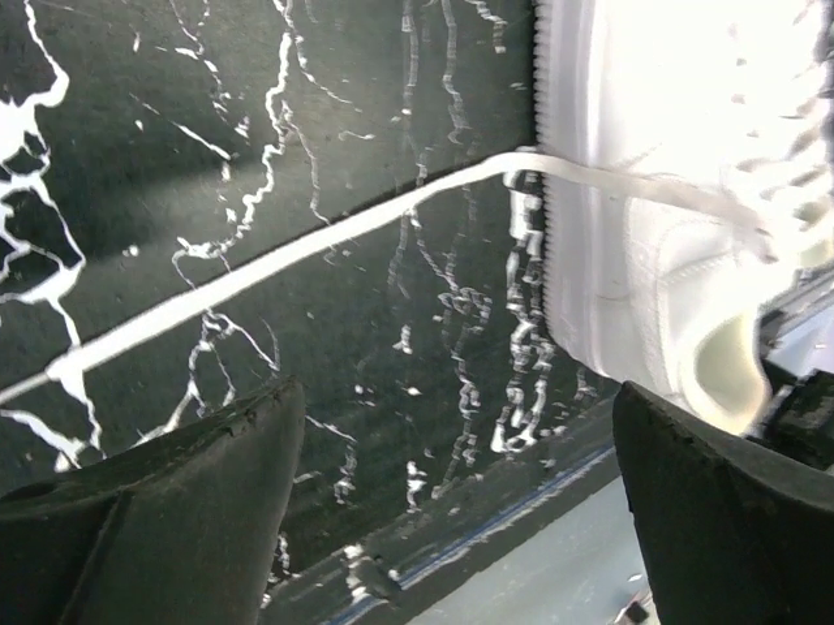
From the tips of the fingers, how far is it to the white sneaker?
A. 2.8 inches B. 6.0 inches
B.
